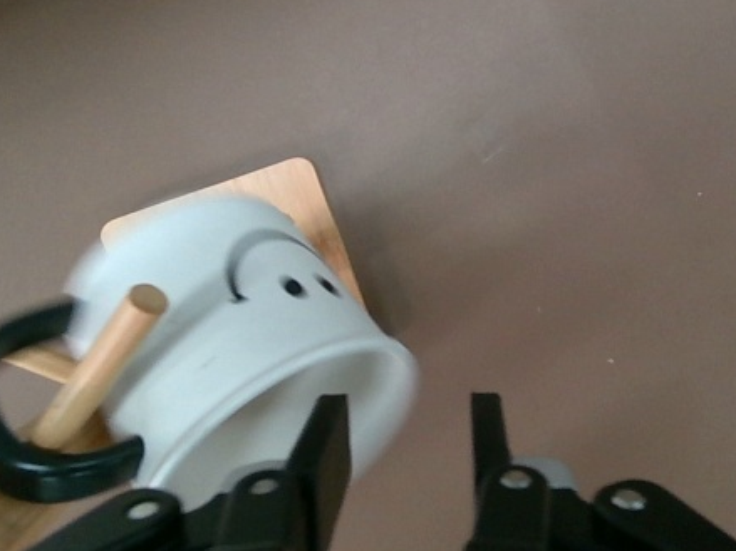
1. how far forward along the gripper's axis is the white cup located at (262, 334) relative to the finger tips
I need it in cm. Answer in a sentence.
Moving straight along its axis, the tool tip reaches the level of the white cup located at (262, 334) after 1.3 centimetres.
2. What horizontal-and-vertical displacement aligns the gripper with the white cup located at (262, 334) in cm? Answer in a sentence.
The planar move that aligns the end effector with the white cup located at (262, 334) is 4.1 centimetres left and 2.1 centimetres up.
